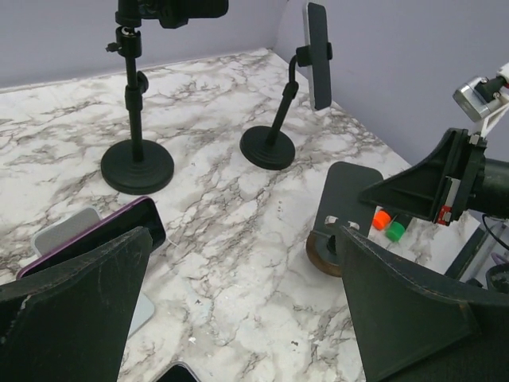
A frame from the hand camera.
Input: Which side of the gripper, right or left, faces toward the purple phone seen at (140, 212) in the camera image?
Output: Left.
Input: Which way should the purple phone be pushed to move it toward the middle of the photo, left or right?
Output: Right.
